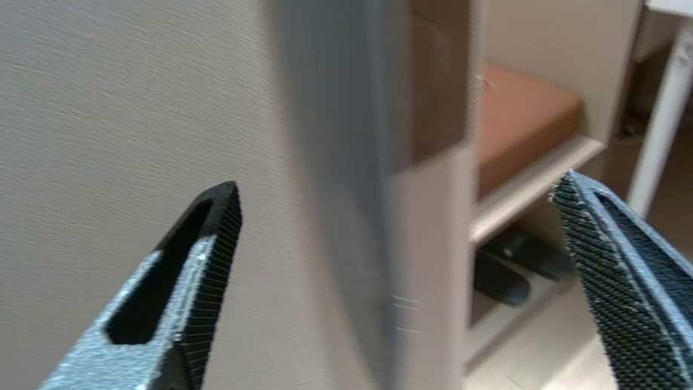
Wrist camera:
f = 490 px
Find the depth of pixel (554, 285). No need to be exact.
Around 1.13 m
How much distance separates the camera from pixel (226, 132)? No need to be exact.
Around 0.18 m
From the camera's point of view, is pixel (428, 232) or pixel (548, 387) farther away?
Pixel (548, 387)
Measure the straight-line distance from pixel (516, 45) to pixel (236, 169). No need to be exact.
Around 0.94 m
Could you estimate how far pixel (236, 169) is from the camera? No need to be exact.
Around 0.19 m
